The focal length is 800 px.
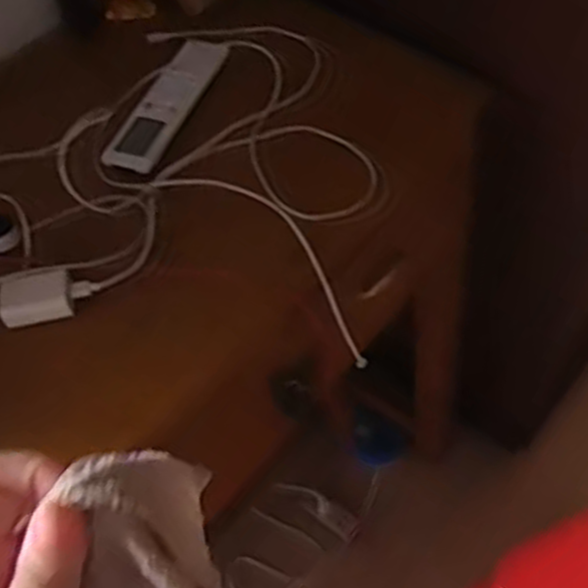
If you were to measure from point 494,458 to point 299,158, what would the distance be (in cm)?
81.5

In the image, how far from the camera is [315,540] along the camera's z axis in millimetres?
1385

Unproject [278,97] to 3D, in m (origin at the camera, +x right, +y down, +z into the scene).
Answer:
(-0.012, -0.202, 0.847)

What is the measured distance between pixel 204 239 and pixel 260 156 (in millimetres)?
115

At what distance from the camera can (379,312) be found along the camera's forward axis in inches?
33.88

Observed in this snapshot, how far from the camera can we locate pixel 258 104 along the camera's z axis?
0.845 m

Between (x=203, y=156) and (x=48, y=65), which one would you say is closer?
(x=203, y=156)

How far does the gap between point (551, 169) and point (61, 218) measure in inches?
32.82

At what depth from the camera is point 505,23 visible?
118.1 cm

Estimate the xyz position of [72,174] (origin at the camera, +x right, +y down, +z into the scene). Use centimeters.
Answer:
(-19.4, -10.7, 77.4)

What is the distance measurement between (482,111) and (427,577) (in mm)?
794

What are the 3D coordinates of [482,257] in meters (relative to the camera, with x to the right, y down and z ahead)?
(0.316, -0.061, 1.316)

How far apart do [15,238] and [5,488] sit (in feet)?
1.657

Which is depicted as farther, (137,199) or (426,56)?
(426,56)

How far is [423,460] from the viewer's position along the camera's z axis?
1.397 meters

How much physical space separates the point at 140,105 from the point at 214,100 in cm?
7.2

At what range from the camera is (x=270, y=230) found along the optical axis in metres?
0.739

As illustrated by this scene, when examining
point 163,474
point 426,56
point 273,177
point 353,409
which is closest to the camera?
point 163,474

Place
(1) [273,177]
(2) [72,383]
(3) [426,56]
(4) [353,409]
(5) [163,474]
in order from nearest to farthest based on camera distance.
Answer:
(5) [163,474]
(2) [72,383]
(1) [273,177]
(3) [426,56]
(4) [353,409]

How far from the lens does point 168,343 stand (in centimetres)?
71.9

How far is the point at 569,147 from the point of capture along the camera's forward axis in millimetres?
1295

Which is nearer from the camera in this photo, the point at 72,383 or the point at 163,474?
the point at 163,474

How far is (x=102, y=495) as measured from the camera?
0.288m
